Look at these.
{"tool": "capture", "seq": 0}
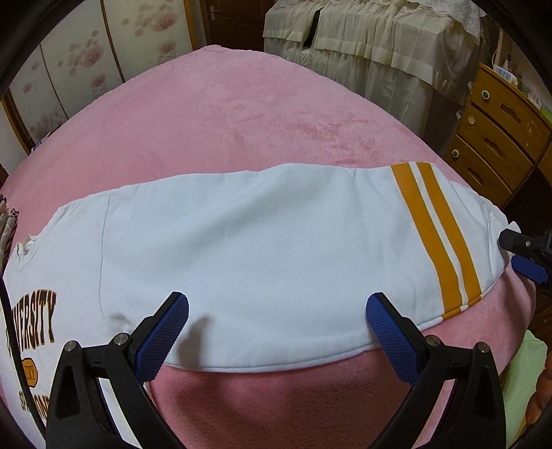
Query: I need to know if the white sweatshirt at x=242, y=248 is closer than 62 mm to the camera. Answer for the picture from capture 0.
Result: No
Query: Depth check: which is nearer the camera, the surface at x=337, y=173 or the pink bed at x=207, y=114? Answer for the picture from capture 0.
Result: The surface at x=337, y=173
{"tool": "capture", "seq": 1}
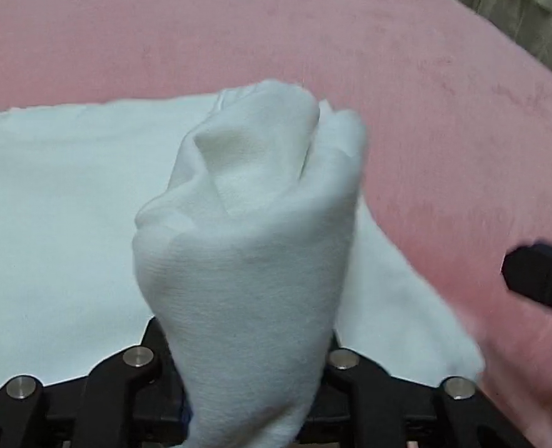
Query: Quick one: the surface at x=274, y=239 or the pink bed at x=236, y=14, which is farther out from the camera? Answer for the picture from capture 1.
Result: The pink bed at x=236, y=14
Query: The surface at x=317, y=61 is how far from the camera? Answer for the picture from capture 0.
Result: 840 mm
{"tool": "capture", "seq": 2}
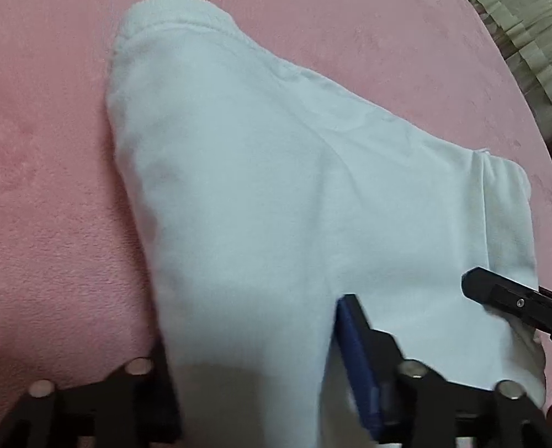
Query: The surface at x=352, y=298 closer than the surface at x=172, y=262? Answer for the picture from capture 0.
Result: Yes
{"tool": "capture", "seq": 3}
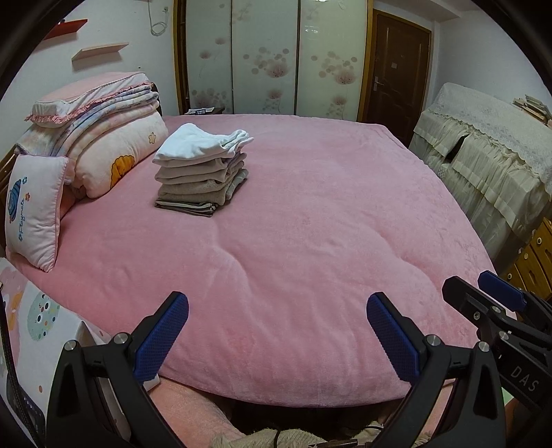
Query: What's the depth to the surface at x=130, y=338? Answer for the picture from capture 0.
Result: 64 mm
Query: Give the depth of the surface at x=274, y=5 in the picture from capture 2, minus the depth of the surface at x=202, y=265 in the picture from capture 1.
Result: 180 mm
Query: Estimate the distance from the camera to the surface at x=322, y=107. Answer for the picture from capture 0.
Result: 262 mm
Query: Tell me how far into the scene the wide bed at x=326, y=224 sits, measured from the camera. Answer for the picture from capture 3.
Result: 602 mm
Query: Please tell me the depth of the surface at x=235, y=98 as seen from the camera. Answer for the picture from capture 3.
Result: 2049 mm
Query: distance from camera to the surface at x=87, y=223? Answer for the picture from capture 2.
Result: 134 mm
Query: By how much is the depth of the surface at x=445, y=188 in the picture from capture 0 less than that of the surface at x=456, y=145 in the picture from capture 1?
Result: 114 mm
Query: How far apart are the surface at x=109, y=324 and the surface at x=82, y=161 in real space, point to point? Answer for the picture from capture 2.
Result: 77 mm
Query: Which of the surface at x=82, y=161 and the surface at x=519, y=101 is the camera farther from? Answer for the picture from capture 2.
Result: The surface at x=519, y=101
